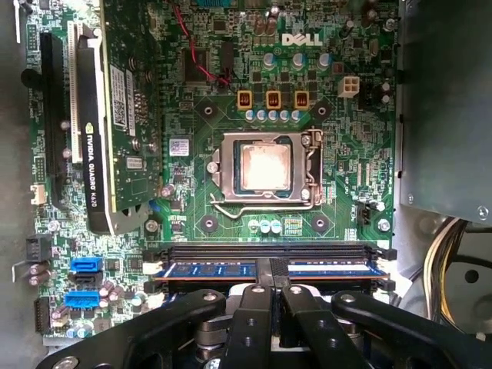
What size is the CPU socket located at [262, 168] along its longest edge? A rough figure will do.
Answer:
roughly 7 centimeters
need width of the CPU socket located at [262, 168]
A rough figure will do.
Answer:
roughly 5 centimeters
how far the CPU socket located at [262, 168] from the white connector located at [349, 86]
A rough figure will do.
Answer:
roughly 7 centimeters
